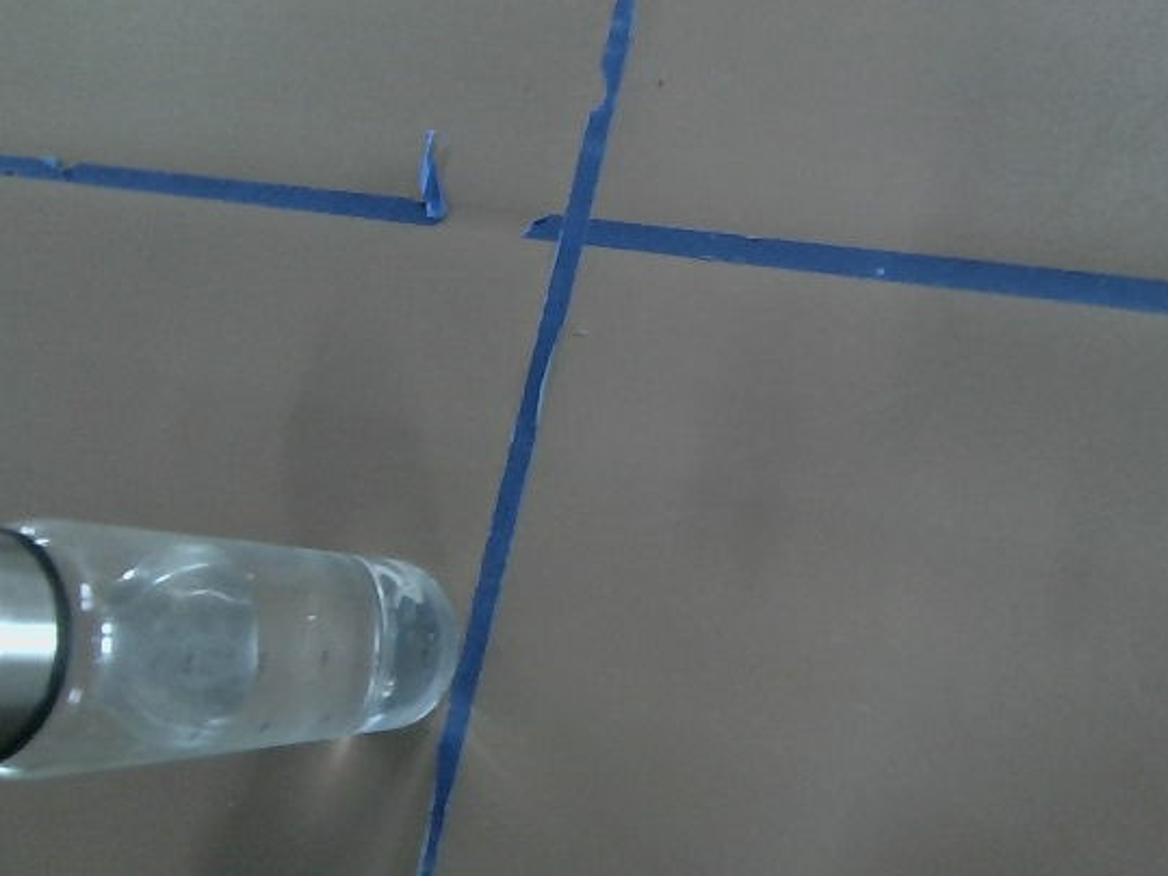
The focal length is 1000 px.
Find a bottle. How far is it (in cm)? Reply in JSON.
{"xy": [152, 645], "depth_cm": 23.9}
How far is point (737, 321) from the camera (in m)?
0.340
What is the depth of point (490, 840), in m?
0.342
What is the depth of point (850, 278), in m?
0.330
